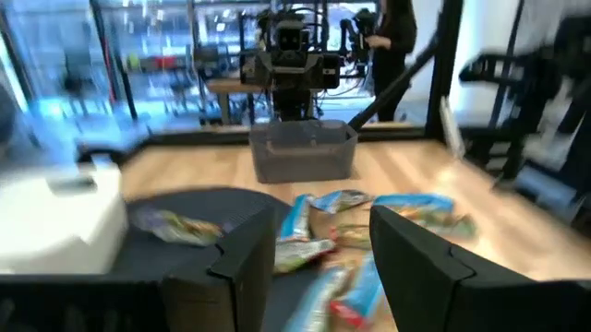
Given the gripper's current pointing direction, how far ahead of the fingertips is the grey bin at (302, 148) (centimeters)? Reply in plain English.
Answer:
The fingertips would come level with the grey bin at (302, 148) after a forward move of 42.2 centimeters.
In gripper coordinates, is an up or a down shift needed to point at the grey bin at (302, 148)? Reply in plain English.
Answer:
To aim directly at the grey bin at (302, 148), the end effector must shift, in its own frame, down.
